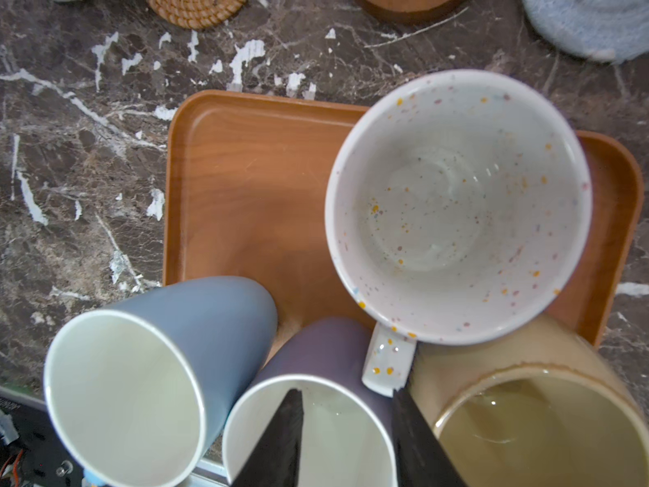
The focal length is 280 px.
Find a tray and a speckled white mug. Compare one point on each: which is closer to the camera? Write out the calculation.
Tray: at (254, 148), depth ≈ 20.4 cm
Speckled white mug: at (459, 192), depth ≈ 17.7 cm
Comparison: 17.7 < 20.4
Answer: speckled white mug
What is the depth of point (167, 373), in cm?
16.4
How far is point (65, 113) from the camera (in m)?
0.23
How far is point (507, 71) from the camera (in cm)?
17.3
